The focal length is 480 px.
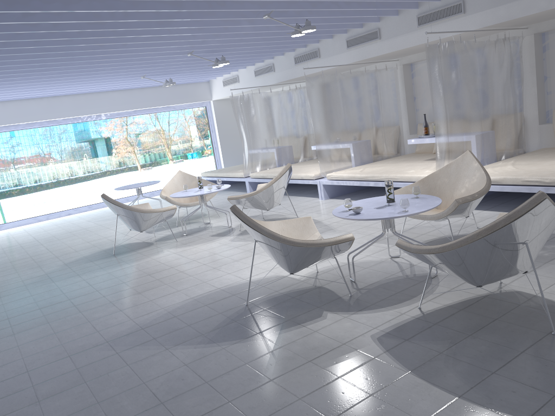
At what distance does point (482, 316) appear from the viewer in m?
2.82

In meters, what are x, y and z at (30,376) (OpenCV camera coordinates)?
(-1.51, 1.04, 2.95)

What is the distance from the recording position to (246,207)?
6061 mm

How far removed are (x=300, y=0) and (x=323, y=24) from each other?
1600 mm

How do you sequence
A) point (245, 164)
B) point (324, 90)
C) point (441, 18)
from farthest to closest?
point (245, 164), point (324, 90), point (441, 18)

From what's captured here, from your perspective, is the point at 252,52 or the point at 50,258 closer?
the point at 50,258

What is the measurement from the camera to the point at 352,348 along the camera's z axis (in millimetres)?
2677

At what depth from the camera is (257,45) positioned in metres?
7.46

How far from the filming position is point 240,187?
10358mm

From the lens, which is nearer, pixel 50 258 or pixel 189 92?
pixel 50 258

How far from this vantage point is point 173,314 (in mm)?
3609

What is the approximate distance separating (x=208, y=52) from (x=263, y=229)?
4.95m

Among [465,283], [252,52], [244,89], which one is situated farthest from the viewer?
[244,89]

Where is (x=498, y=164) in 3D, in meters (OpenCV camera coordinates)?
(2.54, -0.50, 5.53)

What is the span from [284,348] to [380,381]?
26.3 inches

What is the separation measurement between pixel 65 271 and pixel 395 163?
473 cm

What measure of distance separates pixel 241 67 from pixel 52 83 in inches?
146

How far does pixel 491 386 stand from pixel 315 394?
0.79m

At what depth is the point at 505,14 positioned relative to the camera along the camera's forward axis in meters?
5.48

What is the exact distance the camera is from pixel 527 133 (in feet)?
21.6

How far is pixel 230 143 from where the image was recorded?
39.6 ft

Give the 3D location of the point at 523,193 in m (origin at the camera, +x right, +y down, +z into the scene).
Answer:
(2.95, -0.18, 5.76)

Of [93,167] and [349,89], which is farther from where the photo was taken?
[93,167]
